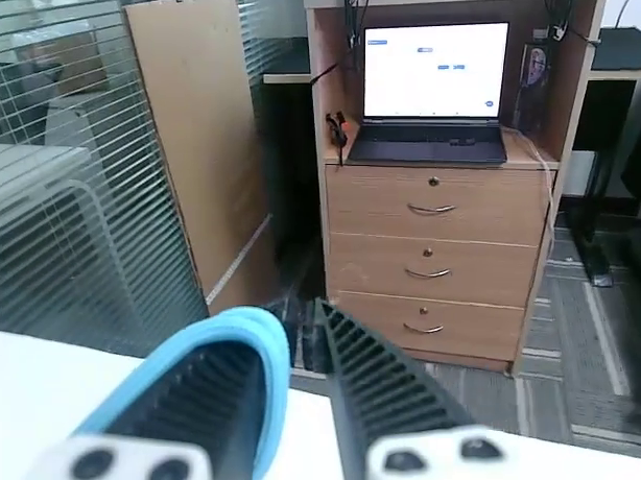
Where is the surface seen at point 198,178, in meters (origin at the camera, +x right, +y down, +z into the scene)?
(-0.335, -0.168, 1.302)

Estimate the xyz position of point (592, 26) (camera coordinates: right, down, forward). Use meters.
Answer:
(0.557, -0.437, 0.953)

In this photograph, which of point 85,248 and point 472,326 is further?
point 472,326

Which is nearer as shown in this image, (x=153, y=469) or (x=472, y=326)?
(x=153, y=469)

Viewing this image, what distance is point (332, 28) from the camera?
3.822 ft

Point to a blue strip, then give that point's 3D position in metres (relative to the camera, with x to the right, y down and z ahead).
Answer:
[269, 337], at (-0.012, 0.023, 0.111)

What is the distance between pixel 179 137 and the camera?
1.199 meters

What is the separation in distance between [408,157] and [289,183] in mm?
842

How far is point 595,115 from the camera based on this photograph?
4.957ft

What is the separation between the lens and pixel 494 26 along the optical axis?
45.81 inches

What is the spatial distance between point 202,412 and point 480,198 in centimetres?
114.4

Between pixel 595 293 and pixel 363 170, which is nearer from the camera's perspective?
pixel 363 170

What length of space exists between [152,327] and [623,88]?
1.542m

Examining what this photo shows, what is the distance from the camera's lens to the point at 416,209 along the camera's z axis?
1196 mm

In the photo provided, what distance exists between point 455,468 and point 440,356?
1433 mm

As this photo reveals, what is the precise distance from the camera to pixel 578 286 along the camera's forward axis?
5.499 feet

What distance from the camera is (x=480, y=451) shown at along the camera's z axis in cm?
7.6

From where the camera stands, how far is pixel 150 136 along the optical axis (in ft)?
3.649
